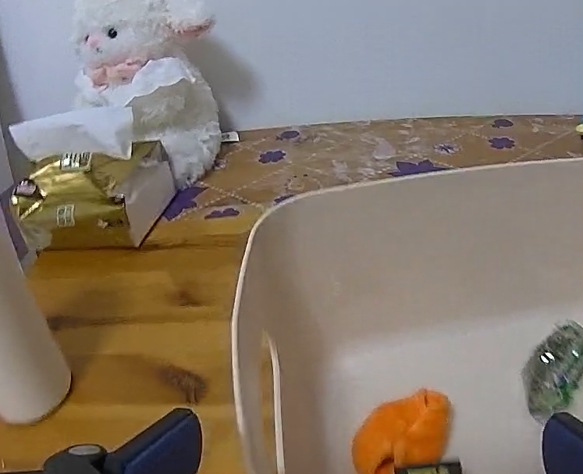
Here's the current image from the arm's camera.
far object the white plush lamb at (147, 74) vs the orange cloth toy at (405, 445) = the white plush lamb
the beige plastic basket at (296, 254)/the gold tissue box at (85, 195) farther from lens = the gold tissue box
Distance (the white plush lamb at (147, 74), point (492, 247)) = 14.7 inches
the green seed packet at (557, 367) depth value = 11.3 inches
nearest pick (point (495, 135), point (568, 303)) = point (568, 303)
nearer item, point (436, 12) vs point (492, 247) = point (492, 247)
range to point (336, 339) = 13.9 inches
